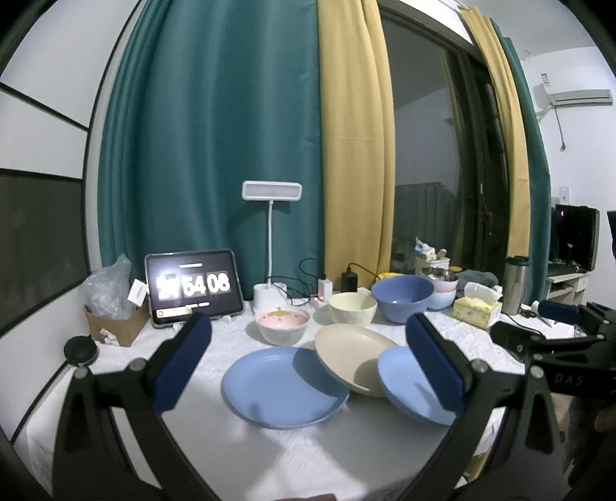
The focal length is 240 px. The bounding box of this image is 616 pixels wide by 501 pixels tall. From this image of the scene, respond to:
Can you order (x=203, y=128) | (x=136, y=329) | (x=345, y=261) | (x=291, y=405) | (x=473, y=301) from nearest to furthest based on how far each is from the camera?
(x=291, y=405)
(x=136, y=329)
(x=473, y=301)
(x=203, y=128)
(x=345, y=261)

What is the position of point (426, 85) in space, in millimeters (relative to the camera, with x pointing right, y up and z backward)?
(836, 1144, -1200)

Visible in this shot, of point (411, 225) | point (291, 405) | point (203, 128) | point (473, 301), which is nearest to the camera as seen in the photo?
point (291, 405)

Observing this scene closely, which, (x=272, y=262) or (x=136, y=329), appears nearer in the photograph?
(x=136, y=329)

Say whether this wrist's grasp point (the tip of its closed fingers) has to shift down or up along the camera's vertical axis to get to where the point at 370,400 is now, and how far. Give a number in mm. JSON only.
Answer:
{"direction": "down", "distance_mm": 198}

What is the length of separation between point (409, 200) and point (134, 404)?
146.1cm

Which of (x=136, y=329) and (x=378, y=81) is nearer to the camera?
(x=136, y=329)

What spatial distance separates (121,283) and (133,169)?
0.338 metres

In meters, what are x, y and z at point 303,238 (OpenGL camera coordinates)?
(-0.008, 0.033, -0.720)

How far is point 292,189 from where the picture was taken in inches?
23.74

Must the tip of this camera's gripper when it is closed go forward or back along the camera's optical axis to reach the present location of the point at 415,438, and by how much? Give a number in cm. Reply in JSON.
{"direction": "forward", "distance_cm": 8.2}

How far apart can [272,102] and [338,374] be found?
681mm

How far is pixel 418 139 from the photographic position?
1.250 meters

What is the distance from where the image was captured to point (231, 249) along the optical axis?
2.218 feet

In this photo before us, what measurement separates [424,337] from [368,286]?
27.96 inches

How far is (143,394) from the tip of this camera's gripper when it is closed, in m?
0.095

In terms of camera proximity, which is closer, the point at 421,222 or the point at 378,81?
the point at 378,81

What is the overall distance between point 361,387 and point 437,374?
24.2 cm

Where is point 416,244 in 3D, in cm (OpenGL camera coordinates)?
(39.7, 1.8, -79.0)

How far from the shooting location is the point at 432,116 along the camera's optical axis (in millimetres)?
1227

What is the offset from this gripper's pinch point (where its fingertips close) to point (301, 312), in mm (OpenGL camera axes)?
(-11, -110, -403)

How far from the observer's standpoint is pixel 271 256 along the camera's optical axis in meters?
0.672

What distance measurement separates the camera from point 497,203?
1.005 m

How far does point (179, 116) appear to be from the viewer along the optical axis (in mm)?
513

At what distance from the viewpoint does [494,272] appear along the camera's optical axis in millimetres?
1048

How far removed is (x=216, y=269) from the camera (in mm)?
602

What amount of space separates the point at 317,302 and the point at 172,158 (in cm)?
57.7
